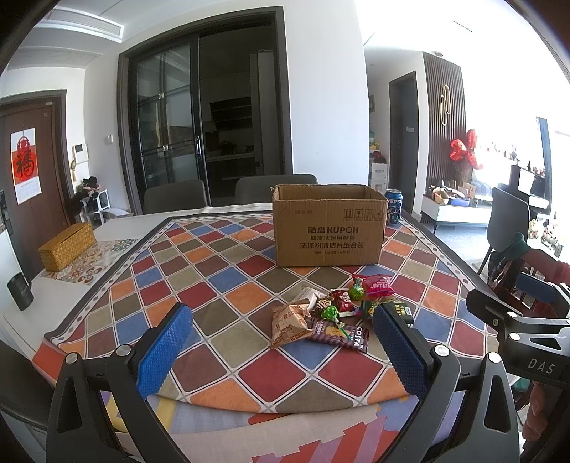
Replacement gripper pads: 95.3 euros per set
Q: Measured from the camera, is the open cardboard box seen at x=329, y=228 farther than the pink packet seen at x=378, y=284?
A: yes
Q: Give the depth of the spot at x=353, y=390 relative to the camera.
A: 21.2 cm
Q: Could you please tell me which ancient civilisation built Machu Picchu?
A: The Inca
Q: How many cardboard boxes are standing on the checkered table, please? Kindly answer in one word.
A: One
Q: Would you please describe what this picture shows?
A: Black robotic gripper arms with blue parts reach over a colourful checkered table holding a cardboard box, a can and a small pile of packets, in a bright room with chairs and dark doors.
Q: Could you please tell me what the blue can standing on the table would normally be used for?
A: Holding a drink
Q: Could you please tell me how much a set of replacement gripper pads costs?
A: A set costs 95.3 euros.
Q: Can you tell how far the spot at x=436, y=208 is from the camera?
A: 202.0 cm
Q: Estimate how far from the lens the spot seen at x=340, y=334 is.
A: 29.0 cm
